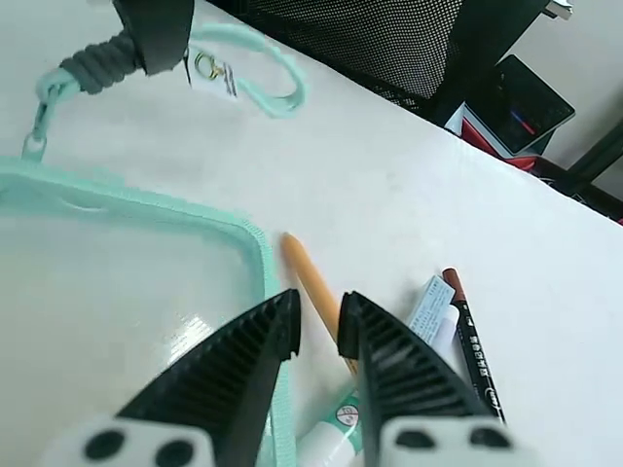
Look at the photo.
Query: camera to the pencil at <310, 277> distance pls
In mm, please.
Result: 226 mm
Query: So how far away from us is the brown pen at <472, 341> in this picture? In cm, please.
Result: 24.9 cm
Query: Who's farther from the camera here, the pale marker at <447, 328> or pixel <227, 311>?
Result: the pale marker at <447, 328>
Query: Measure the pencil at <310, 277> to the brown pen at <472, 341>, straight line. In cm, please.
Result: 10.1 cm
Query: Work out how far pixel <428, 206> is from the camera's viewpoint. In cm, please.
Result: 31.9 cm
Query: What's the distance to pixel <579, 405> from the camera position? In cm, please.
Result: 26.9 cm
